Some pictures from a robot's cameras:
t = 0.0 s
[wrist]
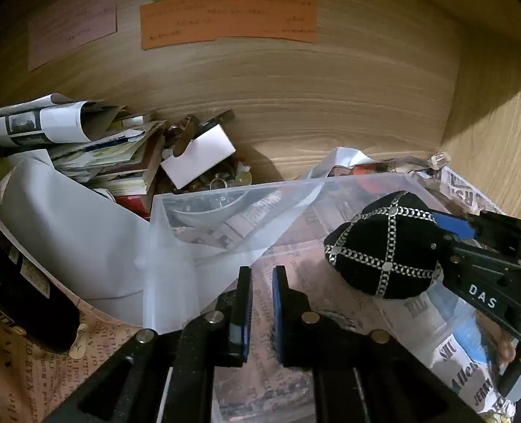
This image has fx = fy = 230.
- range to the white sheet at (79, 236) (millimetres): 142
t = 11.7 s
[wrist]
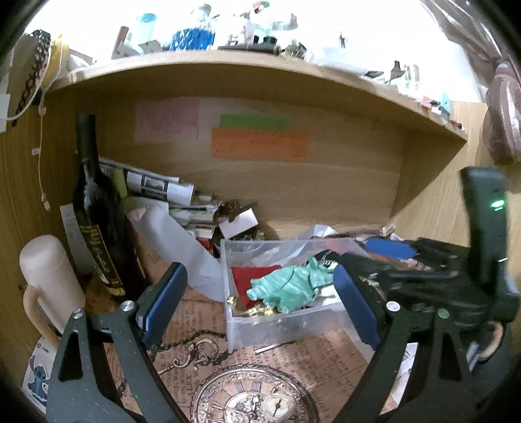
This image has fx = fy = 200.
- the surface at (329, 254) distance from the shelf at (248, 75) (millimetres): 294
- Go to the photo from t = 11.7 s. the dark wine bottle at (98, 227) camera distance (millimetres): 179
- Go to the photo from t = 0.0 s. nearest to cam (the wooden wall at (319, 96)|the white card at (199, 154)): white card
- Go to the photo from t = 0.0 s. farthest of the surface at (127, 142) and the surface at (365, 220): surface at (365, 220)
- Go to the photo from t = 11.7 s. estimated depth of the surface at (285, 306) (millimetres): 201
